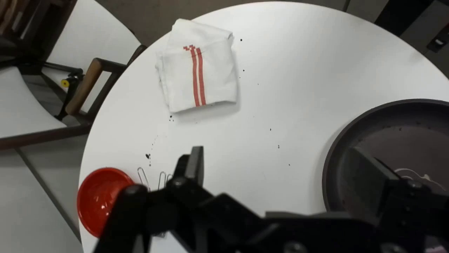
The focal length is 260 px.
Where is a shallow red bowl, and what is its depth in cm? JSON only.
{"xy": [100, 196], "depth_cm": 64.2}
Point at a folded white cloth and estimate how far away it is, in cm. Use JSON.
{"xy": [217, 77], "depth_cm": 59.3}
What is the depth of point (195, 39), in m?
0.619
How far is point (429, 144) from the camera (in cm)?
48.7
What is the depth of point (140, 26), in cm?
163.0
